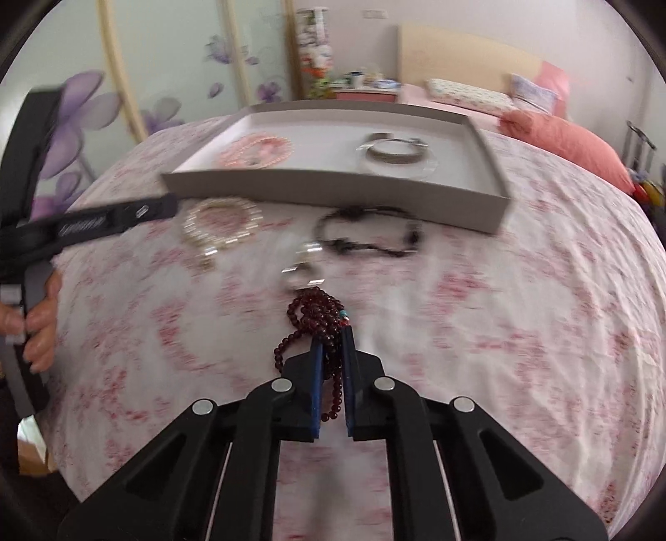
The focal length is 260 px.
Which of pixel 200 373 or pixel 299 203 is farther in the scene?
pixel 299 203

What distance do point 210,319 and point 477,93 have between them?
1991 mm

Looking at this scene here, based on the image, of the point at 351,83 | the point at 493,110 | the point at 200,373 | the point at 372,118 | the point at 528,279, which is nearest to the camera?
the point at 200,373

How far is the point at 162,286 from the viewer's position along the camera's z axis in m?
0.160

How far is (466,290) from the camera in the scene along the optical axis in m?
0.142

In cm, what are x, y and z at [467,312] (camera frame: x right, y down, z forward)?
(7.8, 2.4, 13.3)

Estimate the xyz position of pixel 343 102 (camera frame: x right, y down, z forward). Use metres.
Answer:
(0.015, -0.231, 0.301)

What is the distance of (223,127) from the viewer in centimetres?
28.9

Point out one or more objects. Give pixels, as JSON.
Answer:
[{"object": "dark red bead strand", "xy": [316, 310]}]

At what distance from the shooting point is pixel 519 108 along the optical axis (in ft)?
3.865

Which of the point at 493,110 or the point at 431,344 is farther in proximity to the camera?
the point at 493,110

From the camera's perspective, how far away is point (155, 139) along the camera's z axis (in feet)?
1.420

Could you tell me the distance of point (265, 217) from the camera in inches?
7.73

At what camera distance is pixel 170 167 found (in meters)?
0.225

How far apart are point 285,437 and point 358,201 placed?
0.520ft

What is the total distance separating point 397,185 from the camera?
161 millimetres

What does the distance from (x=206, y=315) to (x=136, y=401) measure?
7.6 centimetres

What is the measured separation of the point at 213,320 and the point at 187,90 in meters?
1.304
